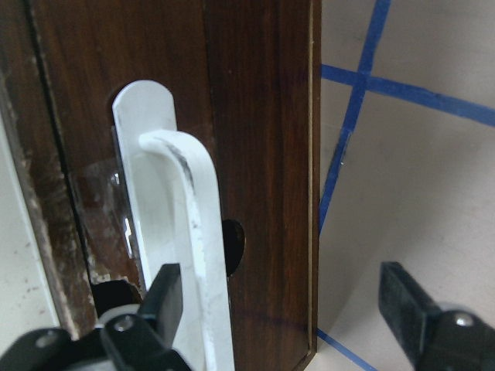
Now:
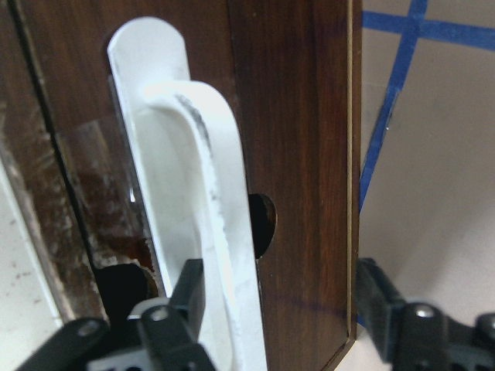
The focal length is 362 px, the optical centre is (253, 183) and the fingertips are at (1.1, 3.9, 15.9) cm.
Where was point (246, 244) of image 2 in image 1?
[220, 264]
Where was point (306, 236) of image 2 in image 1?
[271, 256]
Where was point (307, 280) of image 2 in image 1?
[272, 296]
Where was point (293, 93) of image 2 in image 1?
[261, 134]
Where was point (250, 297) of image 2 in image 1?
[222, 309]
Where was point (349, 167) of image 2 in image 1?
[309, 195]
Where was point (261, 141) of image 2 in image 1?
[234, 175]
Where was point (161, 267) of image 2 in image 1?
[146, 283]
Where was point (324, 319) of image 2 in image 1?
[287, 332]
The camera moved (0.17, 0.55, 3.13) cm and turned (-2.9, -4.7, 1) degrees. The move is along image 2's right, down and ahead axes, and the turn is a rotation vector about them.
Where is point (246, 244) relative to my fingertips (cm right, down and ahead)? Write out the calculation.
Match in image 1: (220, 264)
Lens distortion: small
Without the rotation = (220, 264) rotated by (2.9, 4.7, -1) degrees = (251, 245)
Disparity in x = 251 - 246 = 5 px, too small to triangulate
Estimated depth: about 13.3 cm
Right of the camera = (x - centre x) * depth / focal length = (246 - 253) * 13.3 / 362 = -0.3 cm
Down from the camera = (y - centre y) * depth / focal length = (244 - 183) * 13.3 / 362 = 2.2 cm
From the fingertips = (right, down, depth) - fingertips = (-0.3, 2.2, 13.3) - (1.1, 3.9, 15.9) = (-1.4, -1.7, -2.6) cm
Between the fingers? no
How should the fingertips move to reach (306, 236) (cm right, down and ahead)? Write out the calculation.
Match in image 1: (271, 256)
Lens distortion: small
Without the rotation = (271, 256) rotated by (2.9, 4.7, -1) degrees = (302, 237)
Disparity in x = 302 - 306 = -4 px, too small to triangulate
Estimated depth: about 23.3 cm
Right of the camera = (x - centre x) * depth / focal length = (306 - 253) * 23.3 / 362 = 3.4 cm
Down from the camera = (y - centre y) * depth / focal length = (236 - 183) * 23.3 / 362 = 3.4 cm
From the fingertips = (right, down, depth) - fingertips = (3.4, 3.4, 23.3) - (1.1, 3.9, 15.9) = (2.3, -0.5, 7.4) cm
Between the fingers? no
